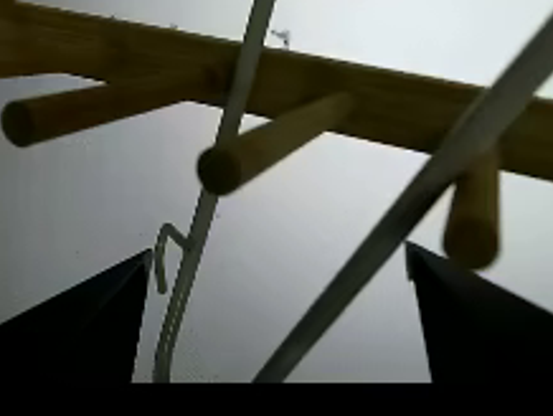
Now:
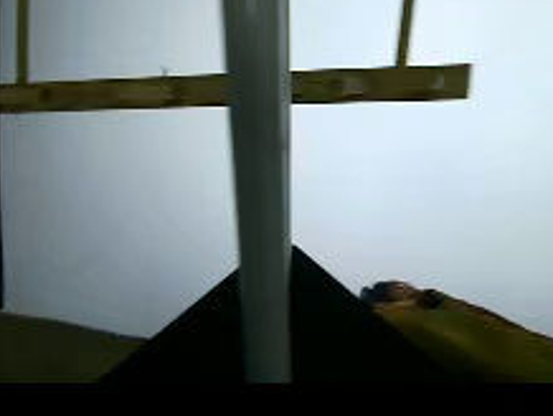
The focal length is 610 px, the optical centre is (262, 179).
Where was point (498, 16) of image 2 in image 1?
out of view
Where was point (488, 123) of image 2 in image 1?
out of view
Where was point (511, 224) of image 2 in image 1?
out of view
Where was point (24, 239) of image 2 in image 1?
out of view
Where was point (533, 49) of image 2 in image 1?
out of view
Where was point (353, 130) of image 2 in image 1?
out of view
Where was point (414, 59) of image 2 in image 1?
out of view
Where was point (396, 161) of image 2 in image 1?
out of view
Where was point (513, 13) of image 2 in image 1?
out of view
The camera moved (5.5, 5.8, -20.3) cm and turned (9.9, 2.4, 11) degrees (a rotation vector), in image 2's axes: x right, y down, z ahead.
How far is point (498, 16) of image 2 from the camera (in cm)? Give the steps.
Match in image 1: out of view, so can't triangulate
Depth ≈ 35.2 cm
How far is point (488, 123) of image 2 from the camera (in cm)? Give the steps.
Match in image 1: out of view, so can't triangulate
Depth ≈ 35.9 cm
